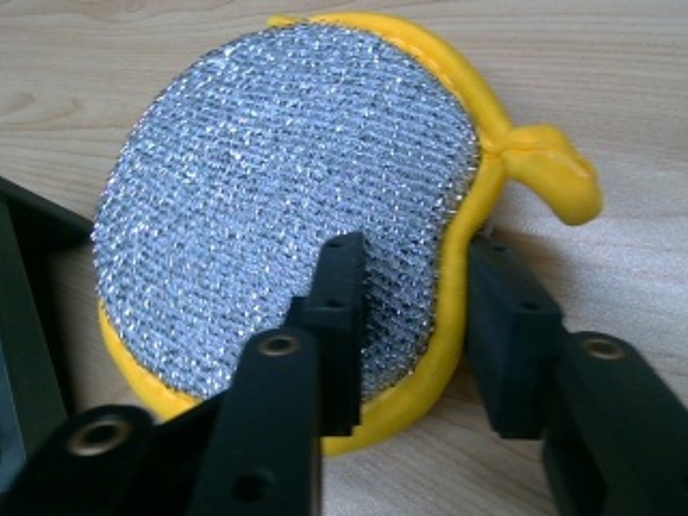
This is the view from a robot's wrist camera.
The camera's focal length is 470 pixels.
the sponge at (287, 203) distance to camera: 10 centimeters.
the spot at pixel (648, 155) depth: 11 centimeters.
distance between the sponge at (287, 203) and the spot at pixel (631, 336): 8 centimeters.
distance from camera to the spot at pixel (631, 336): 10 centimeters.
Euclidean the spot at pixel (536, 166)–the spot at pixel (205, 334): 7 centimeters.
the spot at pixel (536, 166) distance from lens: 9 centimeters.
the spot at pixel (207, 254) camera range: 10 centimeters.
the spot at pixel (465, 394) to the spot at pixel (648, 155) dist: 8 centimeters.
